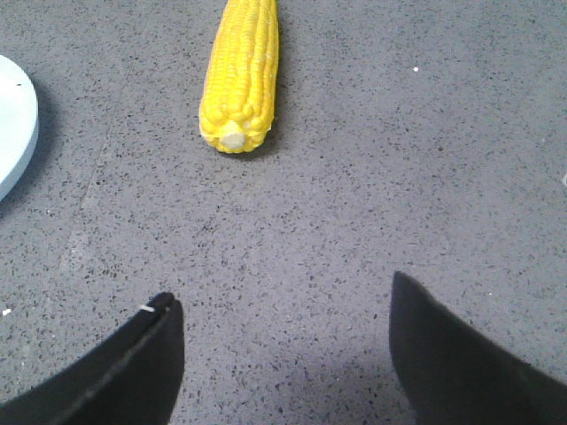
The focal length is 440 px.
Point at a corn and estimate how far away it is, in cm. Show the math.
Pixel: (239, 93)
Edge pixels: (207, 72), (275, 78)
Apparent size = √((275 - 207)² + (78 - 72)²) = 68 px
Actual size ≈ 4.5 cm
Depth = focal length · actual size / apparent size = 440 · 4.5 / 68 = 29.1 cm
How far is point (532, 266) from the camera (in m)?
0.257
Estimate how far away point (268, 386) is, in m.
0.223
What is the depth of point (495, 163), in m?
0.297
